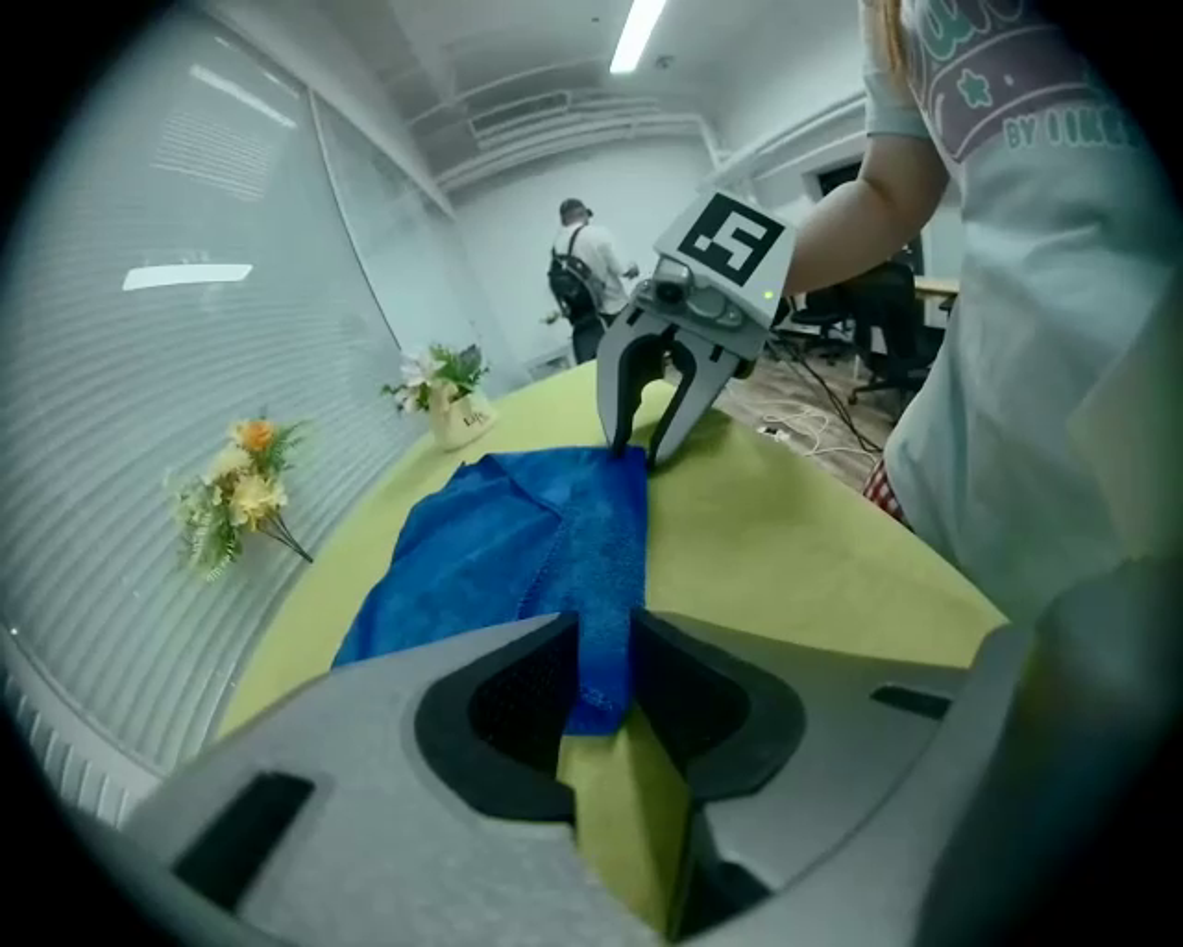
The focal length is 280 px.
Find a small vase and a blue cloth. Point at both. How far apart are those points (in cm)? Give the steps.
Small vase: at (466, 418), depth ≈ 45.6 cm
Blue cloth: at (544, 531), depth ≈ 16.2 cm
Difference across the image ≈ 24.1 cm
Depth difference = 45.6 − 16.2 = 29.4 cm
Total distance = √(difference across the image² + depth difference²) = √(24.1² + 29.4²) = 38.0 cm
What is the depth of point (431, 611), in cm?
13.9
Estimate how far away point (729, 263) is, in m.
0.14
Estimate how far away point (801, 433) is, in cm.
142.7
